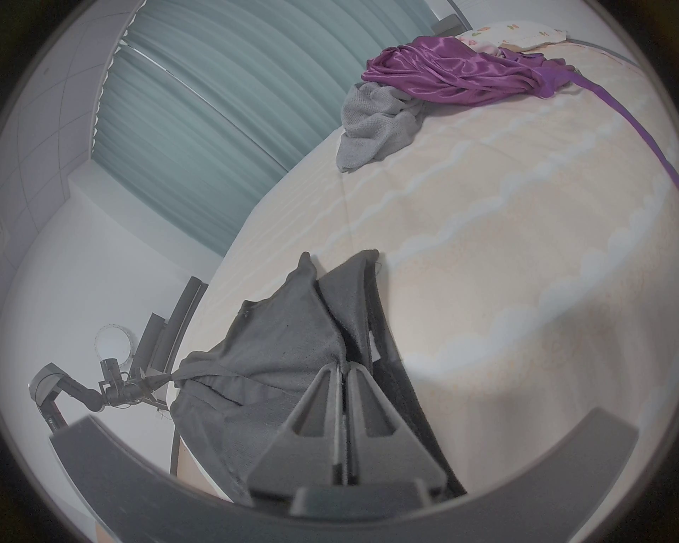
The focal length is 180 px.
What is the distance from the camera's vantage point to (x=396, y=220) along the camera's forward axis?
6.06 inches

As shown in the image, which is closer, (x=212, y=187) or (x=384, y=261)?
(x=384, y=261)

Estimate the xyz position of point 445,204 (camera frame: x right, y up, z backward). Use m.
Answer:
(0.083, 0.053, -0.127)

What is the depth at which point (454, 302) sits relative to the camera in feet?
0.294

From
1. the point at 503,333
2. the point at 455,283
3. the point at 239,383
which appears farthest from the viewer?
the point at 239,383

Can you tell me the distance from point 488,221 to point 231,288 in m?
0.475

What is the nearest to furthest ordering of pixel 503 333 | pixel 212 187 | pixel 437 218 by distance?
pixel 503 333 → pixel 437 218 → pixel 212 187

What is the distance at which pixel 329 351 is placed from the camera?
3.86 inches

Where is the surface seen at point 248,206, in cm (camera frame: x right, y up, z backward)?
(-98.2, 69.8, -181.1)

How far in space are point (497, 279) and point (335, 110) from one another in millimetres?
1579

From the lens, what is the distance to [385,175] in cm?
21.1

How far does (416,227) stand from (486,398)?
0.119 m

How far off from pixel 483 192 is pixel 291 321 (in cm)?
17.7

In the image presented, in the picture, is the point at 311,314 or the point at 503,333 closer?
the point at 503,333

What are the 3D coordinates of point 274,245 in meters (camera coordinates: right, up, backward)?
(-0.127, 0.051, -0.349)

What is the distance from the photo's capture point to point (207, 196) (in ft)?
5.618

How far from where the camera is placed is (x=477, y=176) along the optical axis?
117 mm

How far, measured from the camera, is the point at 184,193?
166.0 centimetres

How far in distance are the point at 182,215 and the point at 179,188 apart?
39.8 cm

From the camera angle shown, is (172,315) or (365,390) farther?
(172,315)

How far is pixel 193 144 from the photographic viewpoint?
1.241 metres

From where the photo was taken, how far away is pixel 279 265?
270 millimetres

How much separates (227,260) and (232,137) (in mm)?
1300
